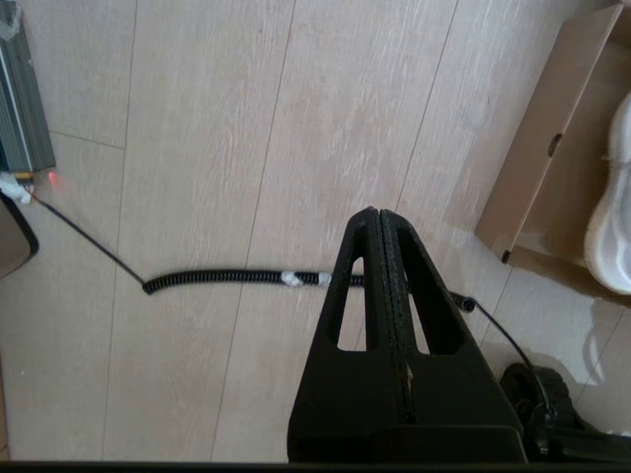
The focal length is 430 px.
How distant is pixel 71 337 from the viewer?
0.756 m

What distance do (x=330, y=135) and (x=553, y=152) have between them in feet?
0.955

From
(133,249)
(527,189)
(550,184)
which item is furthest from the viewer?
(133,249)

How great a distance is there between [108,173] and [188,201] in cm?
12.3

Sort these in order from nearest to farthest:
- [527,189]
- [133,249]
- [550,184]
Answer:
[527,189] → [550,184] → [133,249]

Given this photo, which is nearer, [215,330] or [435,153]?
[435,153]

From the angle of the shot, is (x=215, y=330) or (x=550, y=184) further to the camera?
(x=215, y=330)

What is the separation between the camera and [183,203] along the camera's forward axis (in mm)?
663

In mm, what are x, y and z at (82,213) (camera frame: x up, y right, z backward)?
(36, -360, -681)

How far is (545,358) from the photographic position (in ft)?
2.257

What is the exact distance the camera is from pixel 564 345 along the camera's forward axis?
67.9cm

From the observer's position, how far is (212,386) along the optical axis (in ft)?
2.503

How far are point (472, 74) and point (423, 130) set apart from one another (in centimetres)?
9.8

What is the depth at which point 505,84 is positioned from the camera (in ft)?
1.880

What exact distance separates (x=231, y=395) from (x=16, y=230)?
16.99 inches

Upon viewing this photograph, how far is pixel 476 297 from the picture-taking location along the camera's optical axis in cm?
66.8

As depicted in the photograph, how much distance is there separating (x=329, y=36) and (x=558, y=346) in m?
0.601

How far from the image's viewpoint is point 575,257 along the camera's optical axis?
0.622 m

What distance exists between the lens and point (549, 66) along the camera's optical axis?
0.549 metres

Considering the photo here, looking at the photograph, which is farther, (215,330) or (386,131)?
(215,330)

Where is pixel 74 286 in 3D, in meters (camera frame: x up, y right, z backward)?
(-0.083, -0.396, -0.724)

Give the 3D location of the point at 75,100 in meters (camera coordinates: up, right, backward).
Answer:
(0.194, -0.339, -0.626)

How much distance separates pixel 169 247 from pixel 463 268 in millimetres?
461
